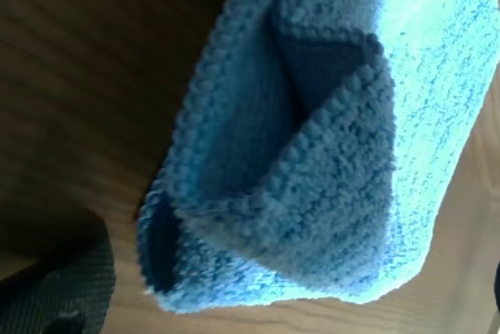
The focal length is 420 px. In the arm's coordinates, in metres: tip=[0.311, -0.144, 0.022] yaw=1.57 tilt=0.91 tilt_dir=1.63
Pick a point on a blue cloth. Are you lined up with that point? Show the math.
Blue cloth: pixel (346, 69)
Where the gripper would land if it went straight down: (295, 259)
Offset right in the image ≈ 0.008 m
Offset up in the image ≈ 0.044 m
Image right, in the arm's axes = (cos(yaw), sin(yaw)) = (cos(1.57), sin(1.57)) = (0.001, 1.000)
Image up, in the arm's axes = (-sin(yaw), cos(yaw)) = (-1.000, 0.001)
Move = offset right × image right + offset up × image up = 0.008 × (0.001, 1.000) + 0.044 × (-1.000, 0.001) = (-0.044, 0.008) m
Target = tip + move = (0.311, -0.144) + (-0.044, 0.008) = (0.267, -0.136) m
Length of the move = √((-0.044)² + 0.008²) = 0.045 m
Lined up (within 0.02 m)? 0.045 ≥ 0.02, so no
